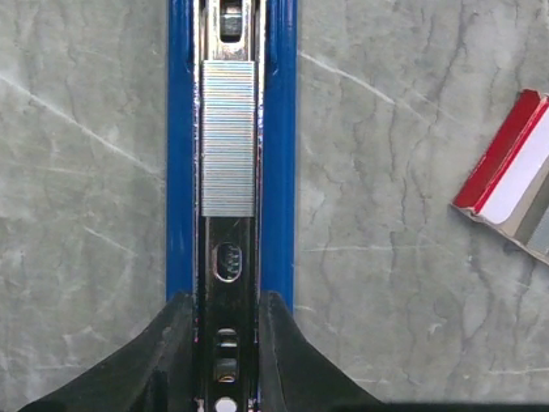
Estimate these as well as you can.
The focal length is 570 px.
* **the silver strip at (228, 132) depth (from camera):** 12.7 centimetres
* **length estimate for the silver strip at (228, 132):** 3.4 centimetres
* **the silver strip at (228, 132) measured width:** 1.2 centimetres
